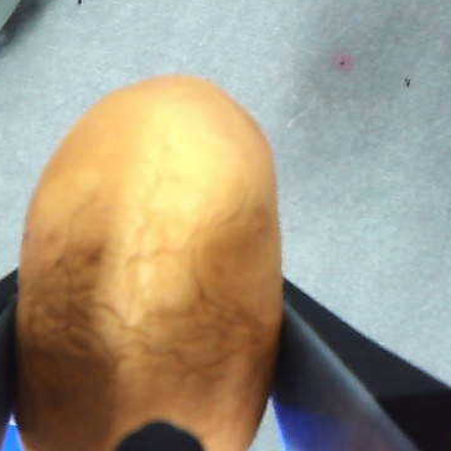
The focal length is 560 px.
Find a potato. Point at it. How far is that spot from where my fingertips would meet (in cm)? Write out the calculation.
Where the fingertips would meet: at (156, 305), depth ≈ 12.3 cm
Potato: at (149, 273), depth ≈ 8.6 cm
Ahead = object depth − fingertip depth = 8.6 − 12.3 = -3.7 cm
Right of the fingertips ≈ -0.1 cm
Down from the fingertips ≈ -1.4 cm
Straight-line distance = √(ahead² + right² + down²) = √((-3.7)² + (-0.1)² + (-1.4)²) = 4.0 cm
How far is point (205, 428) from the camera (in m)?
0.090
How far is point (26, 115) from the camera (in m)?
0.347
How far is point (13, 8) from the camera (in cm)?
31.6
